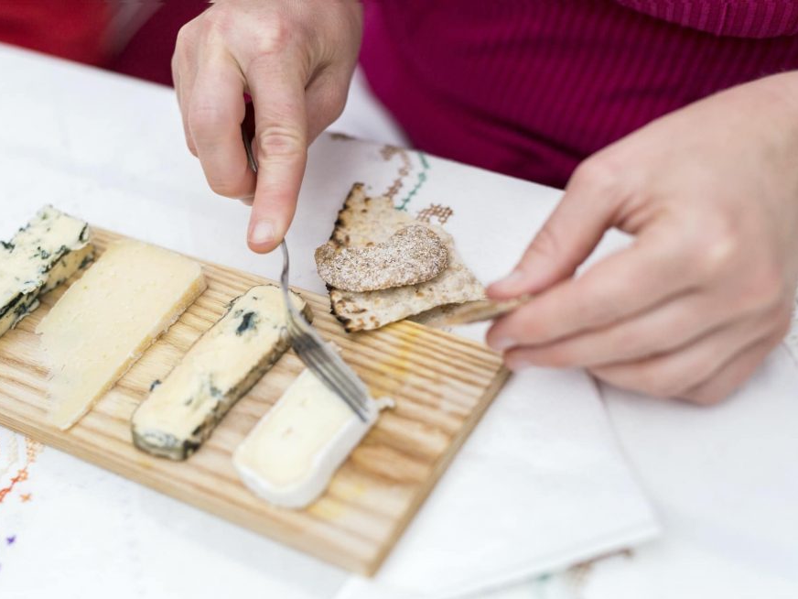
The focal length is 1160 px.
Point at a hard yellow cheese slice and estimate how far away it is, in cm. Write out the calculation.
Position in the image: (111, 321)
Edges: (48, 418), (171, 252)
Size in the image = sqrt((171 - 48)^2 + (418 - 252)^2) = 207 px
True size: about 7.7 cm
Distance = focal length * true size / size in the image = 1160 * 7.7 / 207 = 43.1 cm
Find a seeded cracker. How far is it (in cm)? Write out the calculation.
Position in the image: (399, 299)
Edges: (339, 218), (438, 306)
Size in the image = sqrt((438 - 339)^2 + (306 - 218)^2) = 132 px
True size: about 4.9 cm
Distance = focal length * true size / size in the image = 1160 * 4.9 / 132 = 43.1 cm
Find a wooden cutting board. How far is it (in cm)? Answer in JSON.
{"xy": [208, 477], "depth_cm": 38.5}
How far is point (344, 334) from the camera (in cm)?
42.1
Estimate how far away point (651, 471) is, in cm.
38.6
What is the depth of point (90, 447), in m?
0.398
